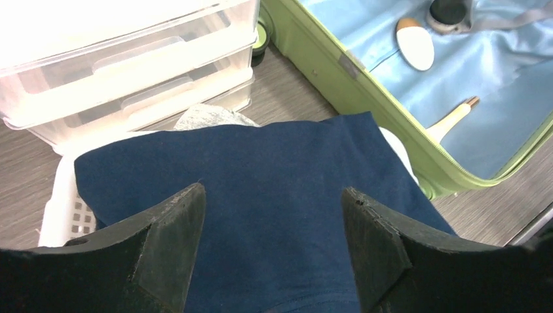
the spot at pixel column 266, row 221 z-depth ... 223 millimetres
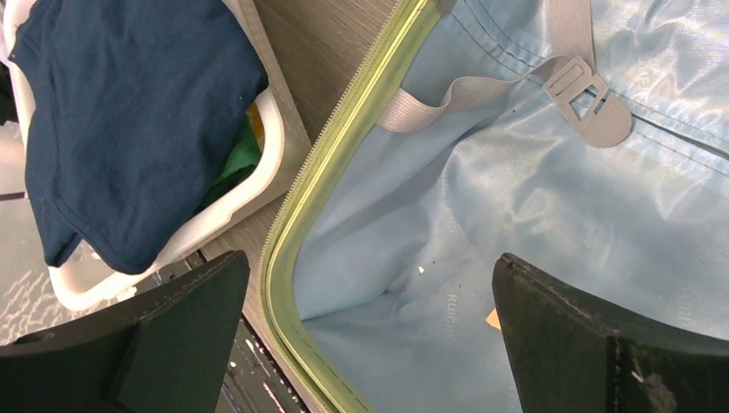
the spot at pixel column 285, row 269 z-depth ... 243 millimetres
